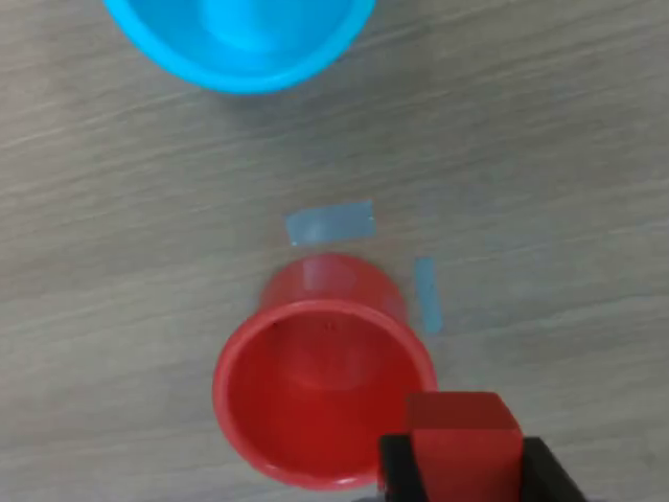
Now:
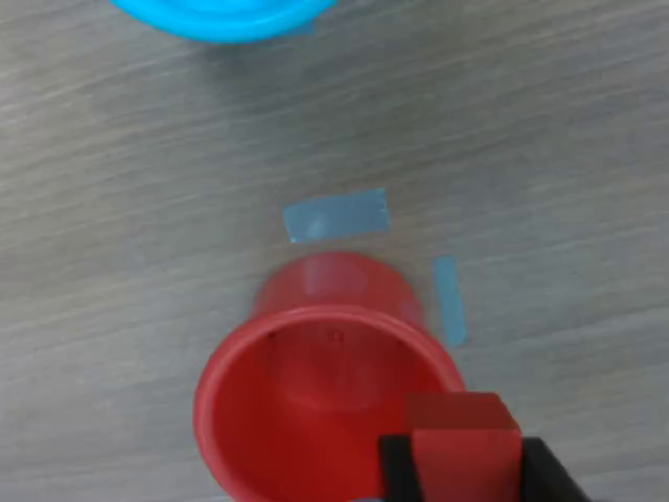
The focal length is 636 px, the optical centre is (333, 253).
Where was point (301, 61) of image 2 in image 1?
[301, 94]
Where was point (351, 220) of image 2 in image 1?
[344, 227]
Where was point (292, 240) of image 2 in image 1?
[293, 243]
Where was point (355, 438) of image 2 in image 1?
[347, 412]
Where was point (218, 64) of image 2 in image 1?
[232, 96]
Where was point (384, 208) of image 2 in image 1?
[371, 217]
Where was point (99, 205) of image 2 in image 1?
[130, 213]
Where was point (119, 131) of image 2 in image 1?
[148, 151]
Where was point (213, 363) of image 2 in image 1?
[229, 346]
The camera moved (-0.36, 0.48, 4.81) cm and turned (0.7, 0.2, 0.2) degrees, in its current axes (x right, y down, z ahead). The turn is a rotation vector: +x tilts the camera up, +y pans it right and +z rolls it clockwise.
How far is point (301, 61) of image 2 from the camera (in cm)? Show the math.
Same point in image 1: (301, 94)
Lens distortion: small
Without the rotation = (301, 94) rotated by (-0.7, -0.2, -0.2) degrees = (298, 102)
Shift in y = 102 - 61 = 41 px
Pixels from centre = 102 - 253 = -151 px
Depth = (focal length * move down - pixels from centre * move ahead) / shift = (636 * 0.48 - (-151) * 4.81) / 41 = (305.28 - (-726.31)) / 41 = 1031.59 / 41 = 25.2 cm
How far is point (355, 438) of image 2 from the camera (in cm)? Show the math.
Same point in image 1: (347, 412)
Lens distortion: small
Without the rotation = (347, 412) rotated by (-0.7, -0.2, -0.2) degrees = (345, 420)
Shift in y = 420 - 438 = -18 px
Pixels from centre = 420 - 253 = 167 px
Depth = (focal length * move down - pixels from centre * move ahead) / shift = (636 * 0.48 - 167 * 4.81) / (-18) = (305.28 - 803.27) / (-18) = -497.99 / (-18) = 27.7 cm
